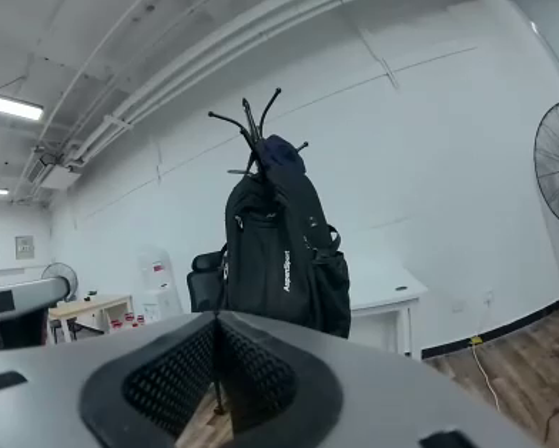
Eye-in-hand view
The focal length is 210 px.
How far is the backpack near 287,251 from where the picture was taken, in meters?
It's about 0.544 m away.
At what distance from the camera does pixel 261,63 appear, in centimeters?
Roughly 179.2 cm from the viewpoint.
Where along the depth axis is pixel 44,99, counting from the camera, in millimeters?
1475 mm.
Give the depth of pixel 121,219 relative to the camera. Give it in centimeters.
It's about 237.7 cm away.
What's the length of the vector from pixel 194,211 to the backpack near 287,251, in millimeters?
Somewhere around 1701 mm.
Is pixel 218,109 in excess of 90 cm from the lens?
yep
